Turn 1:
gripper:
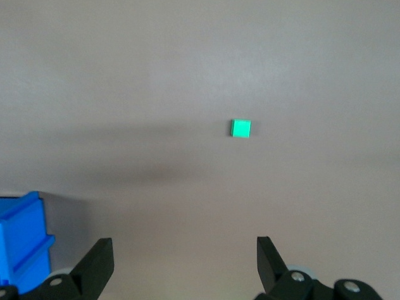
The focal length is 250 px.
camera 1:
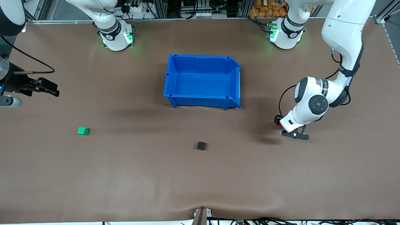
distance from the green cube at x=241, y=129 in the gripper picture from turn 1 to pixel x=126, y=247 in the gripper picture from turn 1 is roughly 41 centimeters
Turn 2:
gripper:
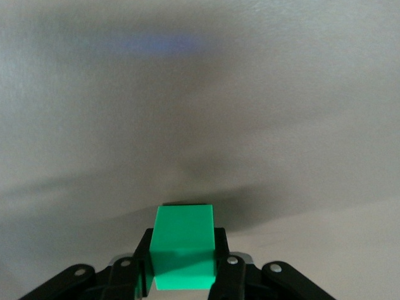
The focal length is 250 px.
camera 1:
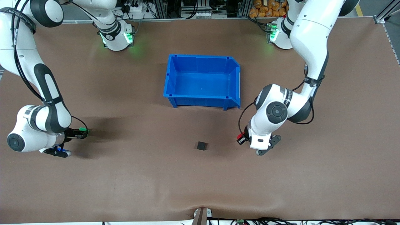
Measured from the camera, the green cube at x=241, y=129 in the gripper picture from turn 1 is 54 centimeters away.
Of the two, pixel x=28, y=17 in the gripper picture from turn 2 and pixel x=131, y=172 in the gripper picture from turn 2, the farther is pixel x=131, y=172 in the gripper picture from turn 2.
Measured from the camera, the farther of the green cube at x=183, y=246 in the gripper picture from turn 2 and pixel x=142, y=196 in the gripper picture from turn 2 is pixel x=142, y=196 in the gripper picture from turn 2.
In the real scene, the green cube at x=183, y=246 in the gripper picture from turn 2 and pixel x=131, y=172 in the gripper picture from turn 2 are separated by 5 centimeters, point to point.
